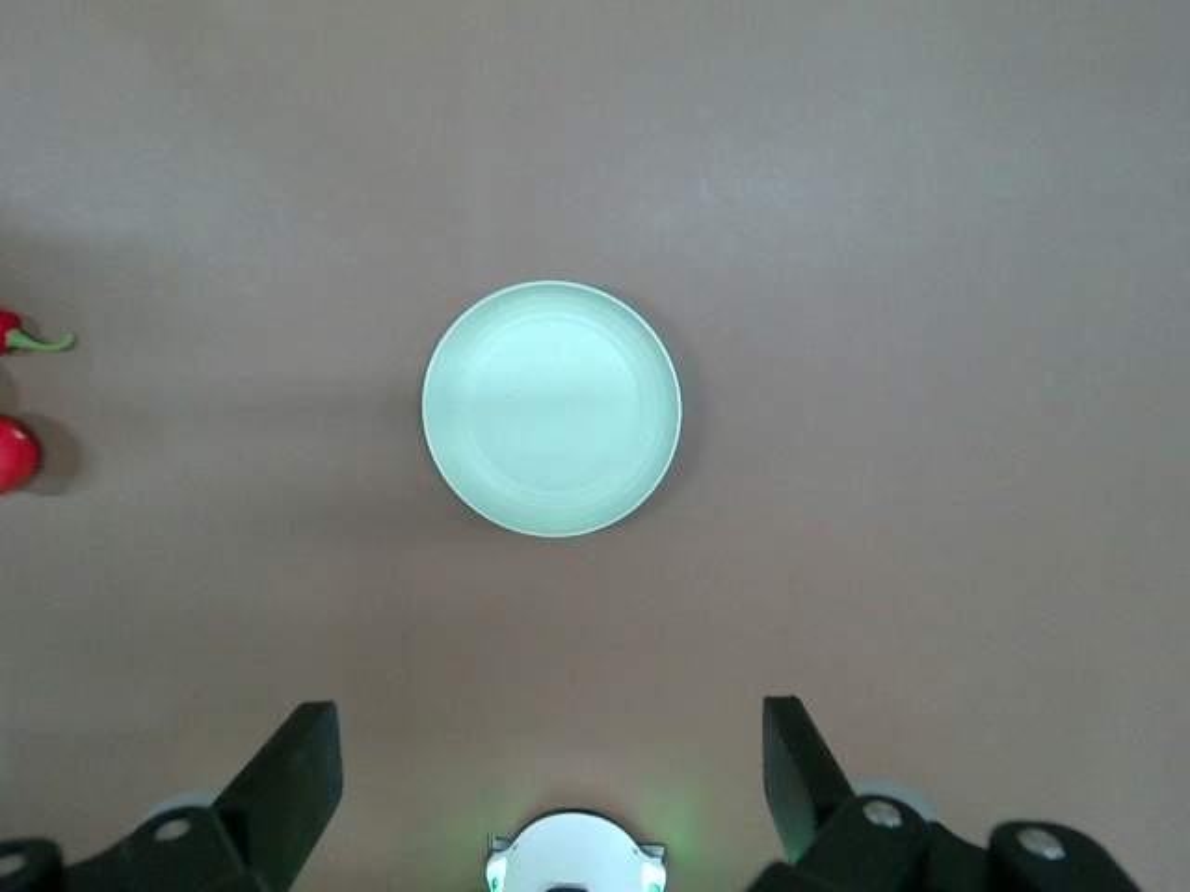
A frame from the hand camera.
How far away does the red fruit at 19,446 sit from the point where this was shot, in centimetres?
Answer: 63.4
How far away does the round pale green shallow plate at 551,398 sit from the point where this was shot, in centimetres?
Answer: 63.6
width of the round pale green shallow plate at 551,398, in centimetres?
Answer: 22.4
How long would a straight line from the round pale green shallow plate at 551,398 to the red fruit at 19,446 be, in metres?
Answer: 0.475
